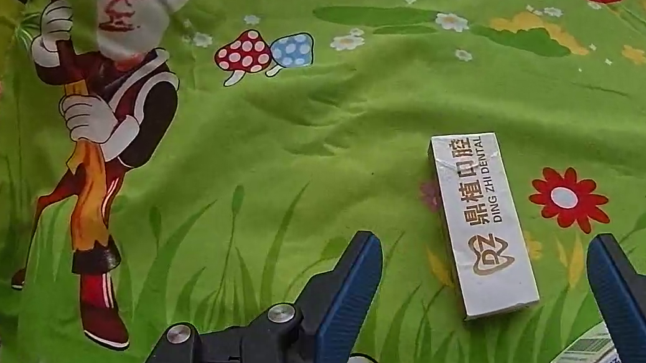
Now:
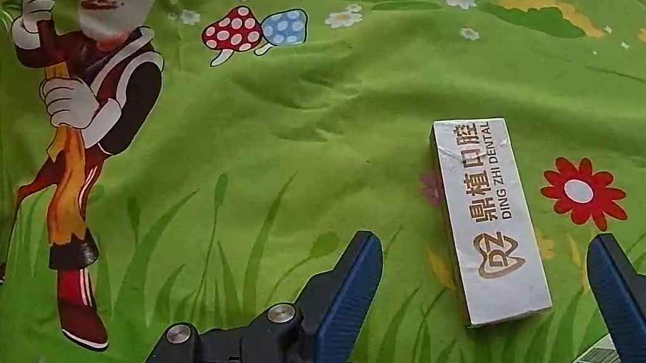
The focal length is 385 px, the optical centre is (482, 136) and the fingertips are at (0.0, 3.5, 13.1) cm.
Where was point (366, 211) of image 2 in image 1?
[370, 218]
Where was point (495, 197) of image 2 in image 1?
[486, 203]
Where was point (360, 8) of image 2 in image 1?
[362, 32]
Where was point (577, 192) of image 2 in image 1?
[563, 199]
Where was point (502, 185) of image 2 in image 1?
[493, 193]
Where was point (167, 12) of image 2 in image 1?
[181, 35]
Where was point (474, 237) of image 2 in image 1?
[468, 238]
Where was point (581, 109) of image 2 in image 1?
[568, 122]
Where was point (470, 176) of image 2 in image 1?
[465, 185]
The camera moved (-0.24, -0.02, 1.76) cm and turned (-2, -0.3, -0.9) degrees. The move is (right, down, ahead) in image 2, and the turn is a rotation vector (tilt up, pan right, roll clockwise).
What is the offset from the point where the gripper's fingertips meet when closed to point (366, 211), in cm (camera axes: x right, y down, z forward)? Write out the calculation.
In image 1: (370, 218)
Lens distortion: small
Corrected for the turn = (370, 218) rotated by (2, 0.3, 0.9) degrees = (372, 202)
Parallax in y = 202 - 211 = -9 px, too small to triangulate
Depth ≈ 14.4 cm
Right of the camera ≈ -4.5 cm
Down from the camera ≈ 2.9 cm
From the fingertips = (right, down, depth) - fingertips = (-4.5, 2.9, 14.4) - (0.0, 3.5, 13.1) = (-4.5, -0.6, 1.3) cm
Between the fingers? maybe
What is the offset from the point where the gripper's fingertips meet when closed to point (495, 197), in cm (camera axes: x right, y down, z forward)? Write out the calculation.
In image 1: (486, 203)
Lens distortion: small
Corrected for the turn = (486, 203) rotated by (2, 0.3, 0.9) degrees = (487, 189)
Parallax in x = 487 - 495 = -8 px, too small to triangulate
Depth ≈ 13.9 cm
Right of the camera = (x - centre x) * depth / focal length = (495 - 482) * 13.9 / 385 = 0.5 cm
Down from the camera = (y - centre y) * depth / focal length = (197 - 136) * 13.9 / 385 = 2.2 cm
From the fingertips = (right, down, depth) - fingertips = (0.5, 2.2, 13.9) - (0.0, 3.5, 13.1) = (0.5, -1.3, 0.8) cm
Between the fingers? maybe
